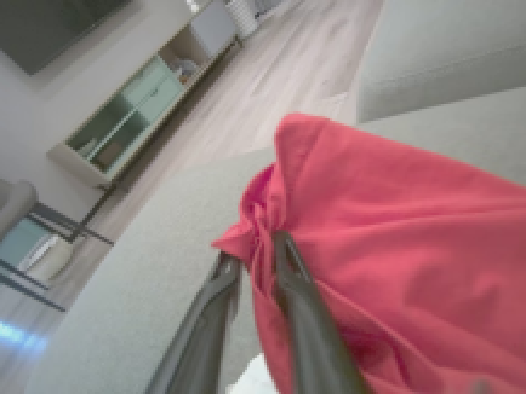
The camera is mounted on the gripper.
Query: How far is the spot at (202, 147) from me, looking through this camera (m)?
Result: 1.64 m
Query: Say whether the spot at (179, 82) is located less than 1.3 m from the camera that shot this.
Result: no
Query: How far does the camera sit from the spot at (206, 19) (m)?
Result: 2.46 m
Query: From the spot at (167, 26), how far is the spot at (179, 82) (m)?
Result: 0.74 m
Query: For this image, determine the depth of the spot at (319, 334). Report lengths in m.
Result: 0.06 m
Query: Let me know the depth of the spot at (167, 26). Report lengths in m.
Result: 2.52 m
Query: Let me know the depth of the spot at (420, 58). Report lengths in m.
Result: 0.38 m
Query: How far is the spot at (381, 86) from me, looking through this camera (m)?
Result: 0.42 m
